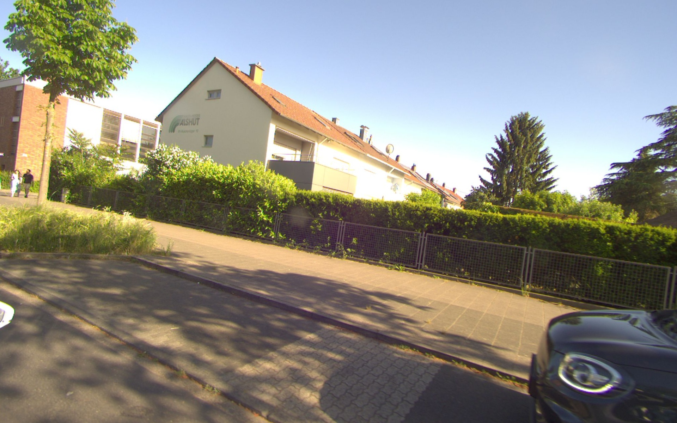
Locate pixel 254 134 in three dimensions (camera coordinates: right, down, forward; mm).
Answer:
(-4613, -4503, 18814)

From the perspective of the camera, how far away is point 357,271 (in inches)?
335

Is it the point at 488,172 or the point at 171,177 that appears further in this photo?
the point at 488,172

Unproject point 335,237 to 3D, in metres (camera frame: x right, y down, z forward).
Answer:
(-0.15, 0.50, 11.00)

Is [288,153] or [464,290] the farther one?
[288,153]

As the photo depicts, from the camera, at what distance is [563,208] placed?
22226mm

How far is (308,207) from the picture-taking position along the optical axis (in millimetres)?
11209

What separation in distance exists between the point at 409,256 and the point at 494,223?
2317 mm

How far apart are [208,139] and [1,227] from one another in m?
14.9

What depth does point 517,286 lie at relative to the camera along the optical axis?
318 inches

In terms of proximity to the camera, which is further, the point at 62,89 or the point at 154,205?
the point at 154,205

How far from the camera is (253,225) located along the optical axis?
12344 millimetres

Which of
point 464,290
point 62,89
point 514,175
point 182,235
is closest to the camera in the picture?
point 464,290

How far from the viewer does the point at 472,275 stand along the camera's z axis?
884 cm

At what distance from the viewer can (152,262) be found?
6818mm

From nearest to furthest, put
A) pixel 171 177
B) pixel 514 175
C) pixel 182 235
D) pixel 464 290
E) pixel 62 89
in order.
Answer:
pixel 464 290, pixel 62 89, pixel 182 235, pixel 171 177, pixel 514 175

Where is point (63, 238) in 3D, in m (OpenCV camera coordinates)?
(-5.37, 0.32, 6.77)

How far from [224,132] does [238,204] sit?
886 centimetres

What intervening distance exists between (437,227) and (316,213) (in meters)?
3.80

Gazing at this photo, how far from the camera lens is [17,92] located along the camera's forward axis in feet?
110

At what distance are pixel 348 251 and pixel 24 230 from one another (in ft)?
24.8

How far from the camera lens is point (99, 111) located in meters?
38.2

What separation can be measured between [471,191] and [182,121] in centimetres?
3639
